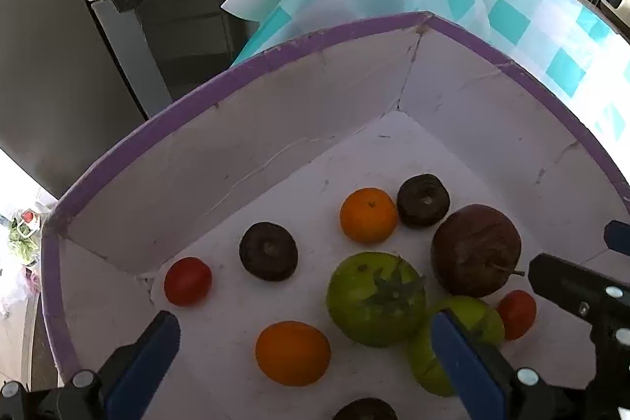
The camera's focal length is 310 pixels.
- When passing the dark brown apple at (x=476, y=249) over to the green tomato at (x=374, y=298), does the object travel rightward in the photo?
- no
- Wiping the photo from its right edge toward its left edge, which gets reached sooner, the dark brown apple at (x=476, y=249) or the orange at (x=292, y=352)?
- the dark brown apple
